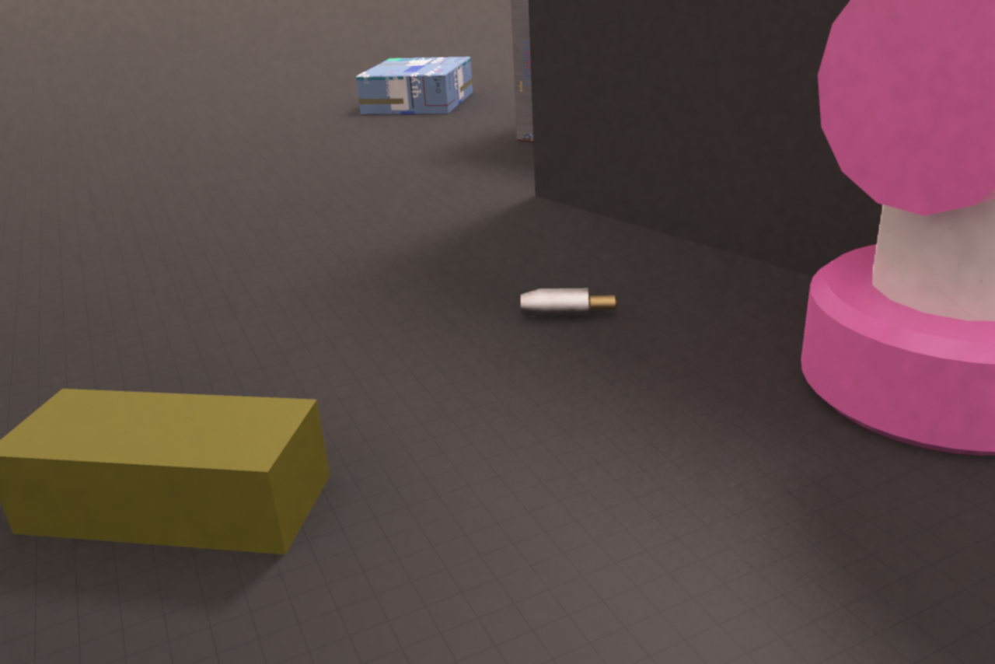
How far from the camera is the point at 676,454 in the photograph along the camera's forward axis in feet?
0.799

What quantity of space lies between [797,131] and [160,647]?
0.284 metres

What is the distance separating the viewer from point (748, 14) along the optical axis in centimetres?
33.3

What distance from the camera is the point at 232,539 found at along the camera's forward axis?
0.215m

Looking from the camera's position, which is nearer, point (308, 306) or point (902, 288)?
point (902, 288)

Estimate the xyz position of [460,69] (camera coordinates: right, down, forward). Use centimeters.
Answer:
(-3.0, -21.5, 69.3)

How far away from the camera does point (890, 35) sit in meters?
0.213

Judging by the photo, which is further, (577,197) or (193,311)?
(577,197)

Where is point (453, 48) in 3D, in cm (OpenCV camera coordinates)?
(-5.1, -32.8, 97.9)

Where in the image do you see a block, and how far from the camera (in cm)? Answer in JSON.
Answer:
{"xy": [165, 469], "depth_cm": 20.8}

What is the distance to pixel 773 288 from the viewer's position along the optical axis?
341mm

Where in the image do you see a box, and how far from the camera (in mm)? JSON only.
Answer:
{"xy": [415, 85], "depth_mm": 660}

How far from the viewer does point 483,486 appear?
23.5 cm

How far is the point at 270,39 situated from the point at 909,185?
1.078 m

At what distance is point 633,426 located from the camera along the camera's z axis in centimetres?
25.8

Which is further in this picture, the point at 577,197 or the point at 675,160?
the point at 577,197

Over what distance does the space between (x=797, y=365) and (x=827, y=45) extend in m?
0.106

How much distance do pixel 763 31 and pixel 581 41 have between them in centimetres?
10.0

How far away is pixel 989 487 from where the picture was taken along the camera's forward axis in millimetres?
223
